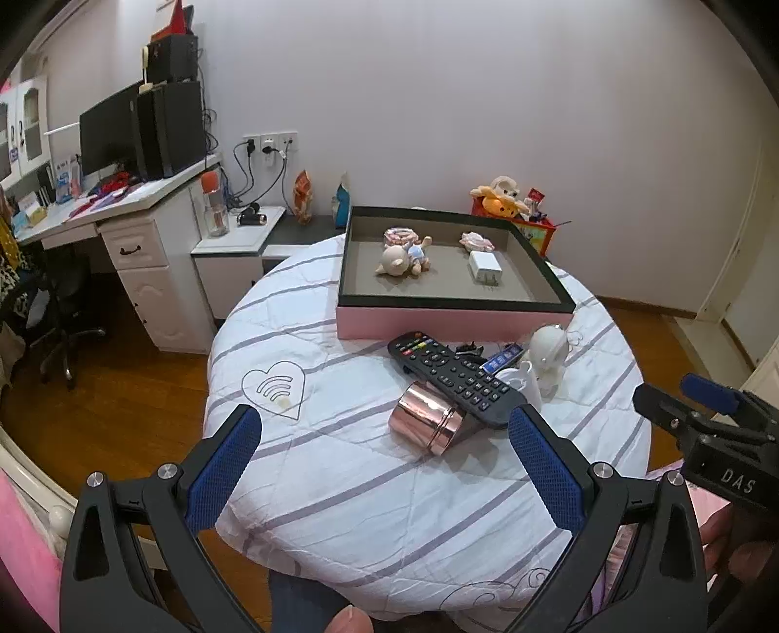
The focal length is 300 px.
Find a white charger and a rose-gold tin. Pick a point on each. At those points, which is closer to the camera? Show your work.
White charger: pixel (484, 268), depth ≈ 40.5 cm
Rose-gold tin: pixel (429, 423), depth ≈ 21.8 cm
Compare the depths: 21.8 < 40.5
Answer: rose-gold tin
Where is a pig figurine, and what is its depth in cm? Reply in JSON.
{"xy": [403, 258], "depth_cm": 38.8}
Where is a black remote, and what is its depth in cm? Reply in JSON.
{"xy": [457, 377], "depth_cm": 24.7}
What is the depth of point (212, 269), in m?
1.017
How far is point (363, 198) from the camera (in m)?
1.242
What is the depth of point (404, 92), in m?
0.925
